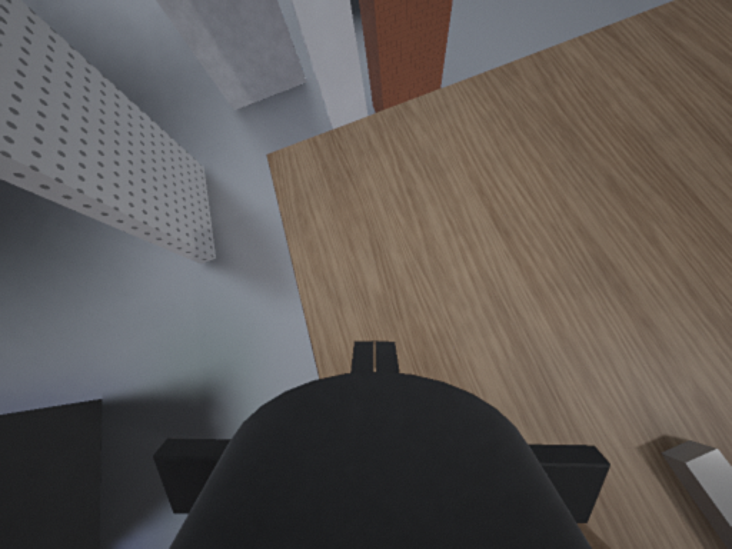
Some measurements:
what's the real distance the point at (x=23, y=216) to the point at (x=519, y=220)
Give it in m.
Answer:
2.603 m
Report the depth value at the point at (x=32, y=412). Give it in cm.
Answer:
93.1 cm
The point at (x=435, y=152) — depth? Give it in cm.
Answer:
32.5 cm
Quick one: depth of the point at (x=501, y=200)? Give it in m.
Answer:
0.294 m
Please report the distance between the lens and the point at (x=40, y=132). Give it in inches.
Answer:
27.2 in
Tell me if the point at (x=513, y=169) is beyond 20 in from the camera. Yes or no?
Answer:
No
